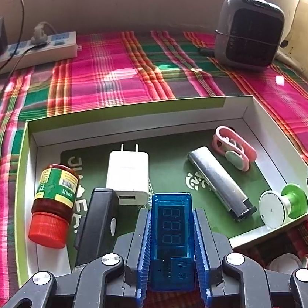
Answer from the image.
width of the white charger at x=128, y=177 in scene (centimetres): 3
the silver bar at x=220, y=181 - width (centimetres): 2
depth reading for the white-and-green knob at x=283, y=205 (centimetres): 15
